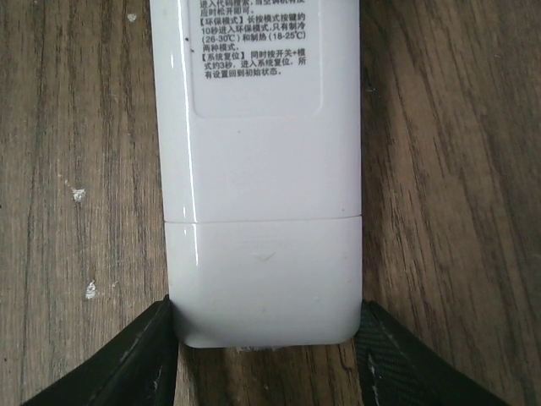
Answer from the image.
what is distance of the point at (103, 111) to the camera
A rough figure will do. 12cm
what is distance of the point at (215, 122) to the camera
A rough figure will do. 8cm
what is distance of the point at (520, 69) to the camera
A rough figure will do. 12cm
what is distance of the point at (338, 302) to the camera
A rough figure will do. 9cm
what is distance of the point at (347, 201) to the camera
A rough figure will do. 9cm
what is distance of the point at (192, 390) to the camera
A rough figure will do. 10cm
